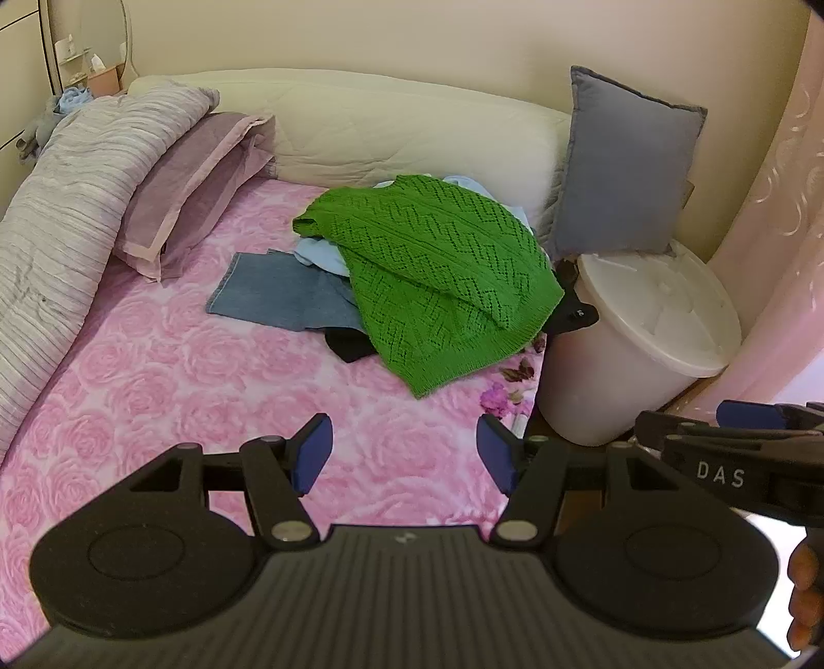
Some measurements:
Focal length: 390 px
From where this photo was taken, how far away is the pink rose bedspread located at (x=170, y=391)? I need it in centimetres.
55.5 centimetres

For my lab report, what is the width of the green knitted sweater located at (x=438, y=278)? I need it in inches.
11.6 inches

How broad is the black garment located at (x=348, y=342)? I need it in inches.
2.5 inches

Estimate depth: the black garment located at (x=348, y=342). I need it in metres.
0.617 metres

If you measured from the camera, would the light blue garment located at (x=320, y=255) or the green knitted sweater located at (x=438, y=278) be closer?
The green knitted sweater

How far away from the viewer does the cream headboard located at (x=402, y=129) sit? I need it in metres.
0.777 metres

